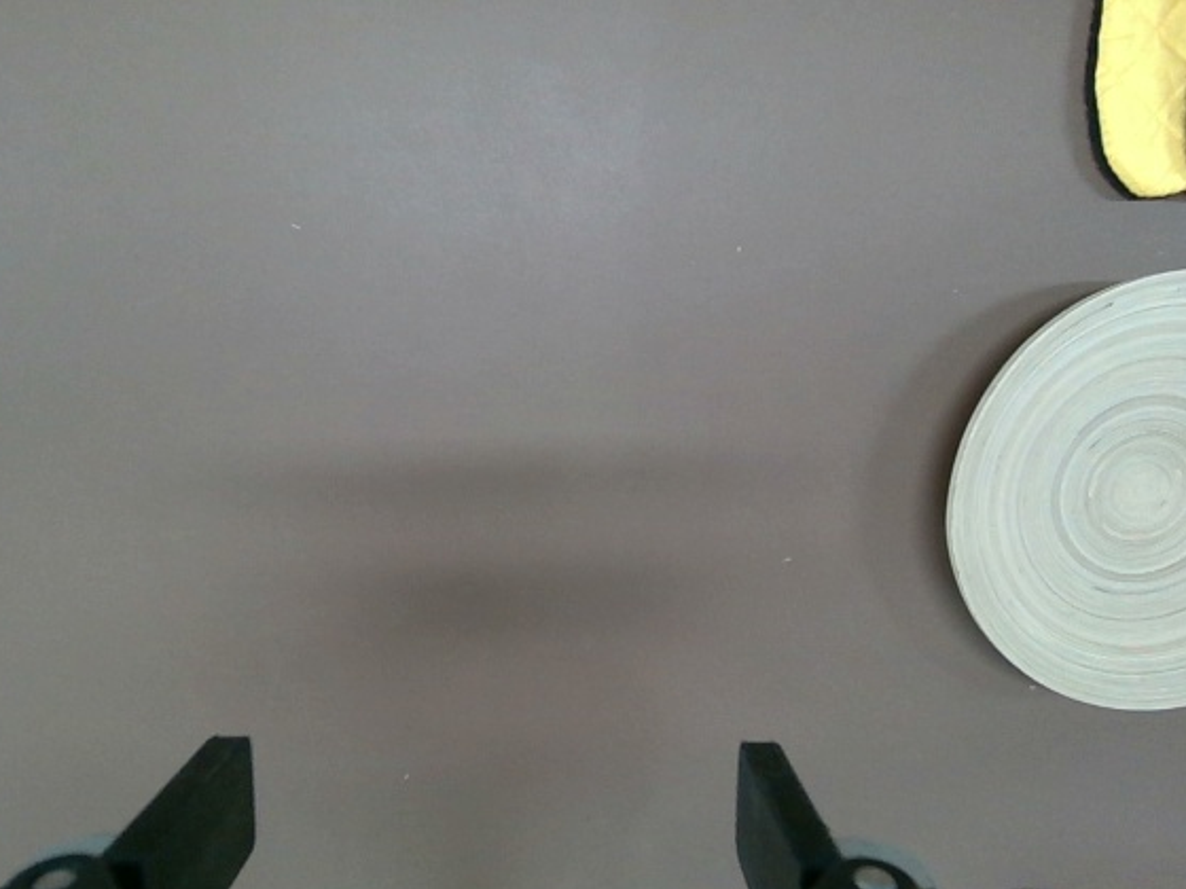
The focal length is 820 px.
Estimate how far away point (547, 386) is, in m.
0.538
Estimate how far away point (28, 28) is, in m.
0.489
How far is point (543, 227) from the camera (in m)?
0.519
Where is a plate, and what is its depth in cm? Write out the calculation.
Location: (1087, 468)
Opposite edges: (1084, 301), (1084, 699)
Span in the image = 699 - 301 = 398 px
Real span ≈ 27.1 cm
Distance = focal length * real span / span in the image = 820 * 27.1 / 398 = 55.8 cm
